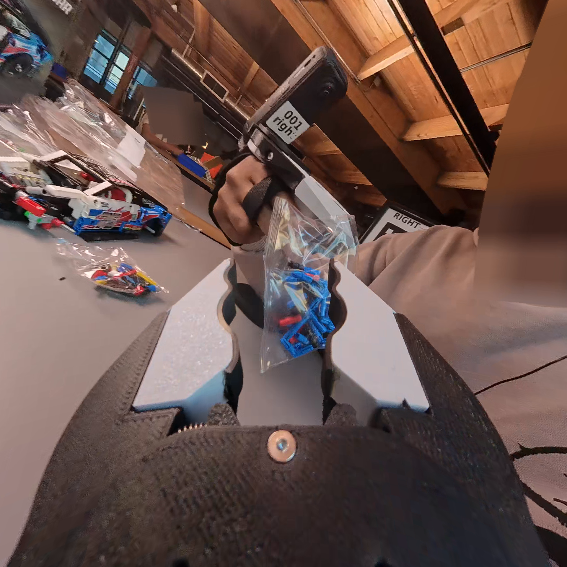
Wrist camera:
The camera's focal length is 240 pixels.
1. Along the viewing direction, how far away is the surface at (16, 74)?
15.7 inches.
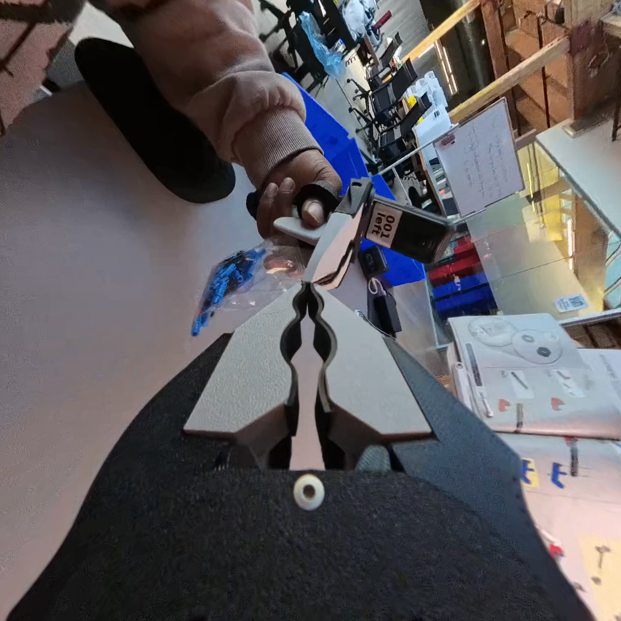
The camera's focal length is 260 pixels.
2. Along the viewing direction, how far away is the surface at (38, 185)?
8.2 inches.
